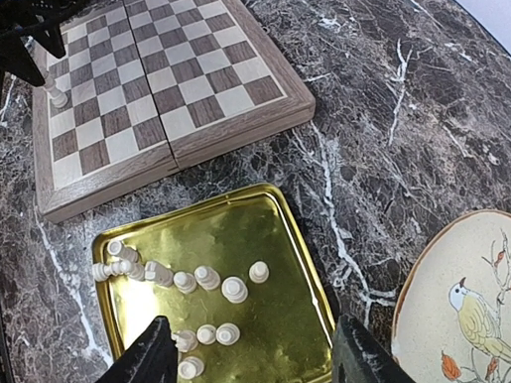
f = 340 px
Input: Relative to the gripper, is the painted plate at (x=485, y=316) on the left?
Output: no
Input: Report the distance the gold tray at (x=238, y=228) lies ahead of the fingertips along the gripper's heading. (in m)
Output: 0.169 m
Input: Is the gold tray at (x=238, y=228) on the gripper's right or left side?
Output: left
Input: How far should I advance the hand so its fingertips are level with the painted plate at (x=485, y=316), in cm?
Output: 8.3 cm
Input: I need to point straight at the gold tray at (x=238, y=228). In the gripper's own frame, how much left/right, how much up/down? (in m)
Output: left 0.013 m, down 0.087 m
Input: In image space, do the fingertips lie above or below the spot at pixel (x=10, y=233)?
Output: below
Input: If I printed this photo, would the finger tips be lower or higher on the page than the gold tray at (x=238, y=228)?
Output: lower
